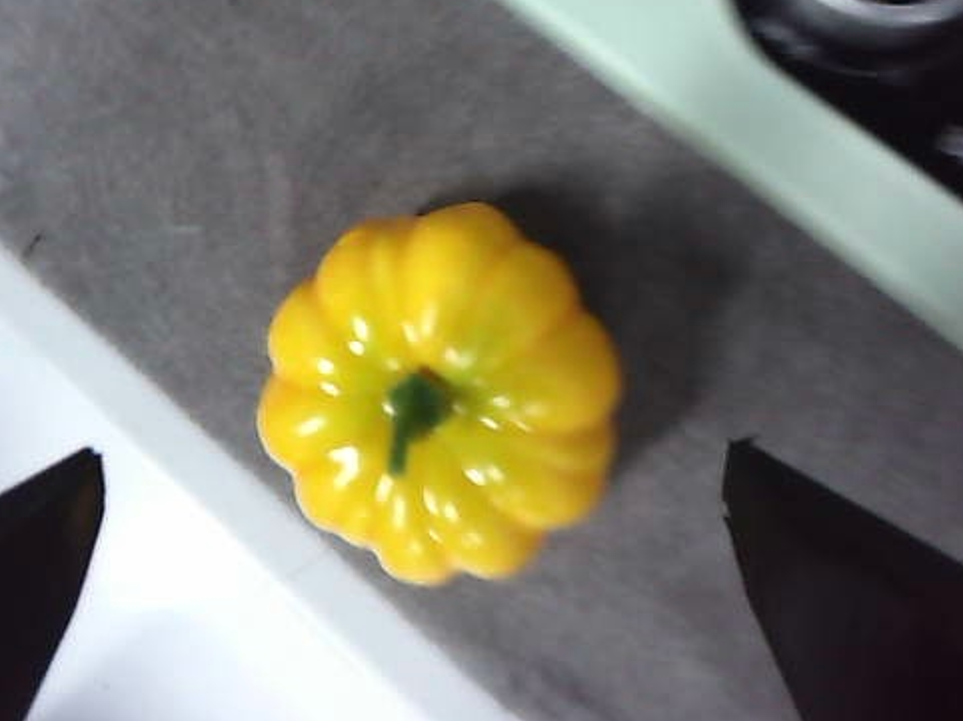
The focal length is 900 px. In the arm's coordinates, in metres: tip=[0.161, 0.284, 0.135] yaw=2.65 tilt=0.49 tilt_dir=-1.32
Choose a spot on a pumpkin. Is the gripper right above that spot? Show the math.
Pumpkin: at (438, 390)
Going straight down, the gripper lands at: (521, 401)
Gap right in the image ≈ -0.017 m
Gap up in the image ≈ 0.001 m
Image right, in the arm's axes = (cos(yaw), sin(yaw)) = (cos(2.65), sin(2.65)) = (-0.882, 0.472)
Image up, in the arm's axes = (-sin(yaw), cos(yaw)) = (-0.472, -0.882)
Move = gap right × image right + gap up × image up = -0.017 × (-0.882, 0.472) + 0.001 × (-0.472, -0.882) = (0.015, -0.009) m
Target = tip + move = (0.161, 0.284) + (0.015, -0.009) = (0.176, 0.275) m
Distance to move = √(0.015² + (-0.009)²) = 0.017 m
Lined up (within 0.02 m)? 0.017 < 0.02, so yes
